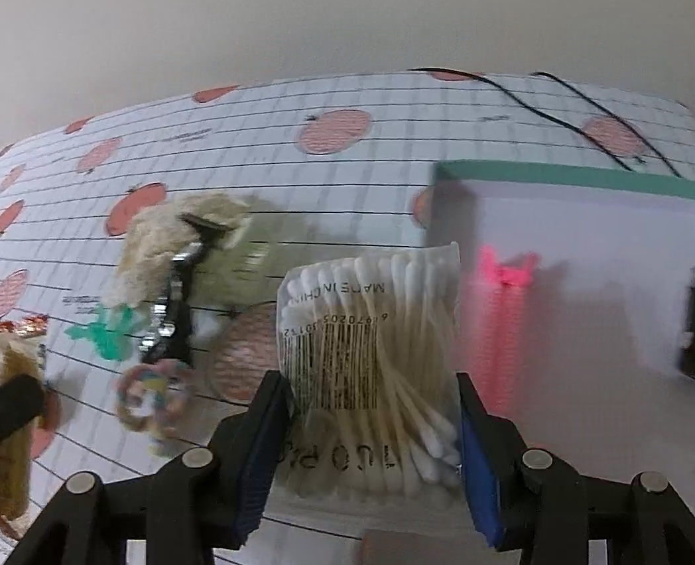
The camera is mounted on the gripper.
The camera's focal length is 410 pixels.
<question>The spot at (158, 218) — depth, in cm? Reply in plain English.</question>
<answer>Looking through the camera, the spot at (158, 218) is about 25.1 centimetres away.</answer>
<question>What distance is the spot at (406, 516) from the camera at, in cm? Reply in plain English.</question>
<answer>From the lens, the spot at (406, 516) is about 10.1 centimetres away.</answer>
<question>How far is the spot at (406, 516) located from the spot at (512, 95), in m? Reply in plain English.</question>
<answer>The Euclidean distance from the spot at (406, 516) to the spot at (512, 95) measures 0.375 metres.</answer>
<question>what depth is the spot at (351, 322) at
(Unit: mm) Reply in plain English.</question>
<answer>The spot at (351, 322) lies at roughly 115 millimetres from the camera.</answer>
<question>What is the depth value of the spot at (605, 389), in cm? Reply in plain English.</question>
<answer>From where the picture was taken, the spot at (605, 389) is about 18.0 centimetres away.</answer>
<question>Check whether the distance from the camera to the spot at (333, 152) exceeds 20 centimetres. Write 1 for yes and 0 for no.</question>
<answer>1</answer>
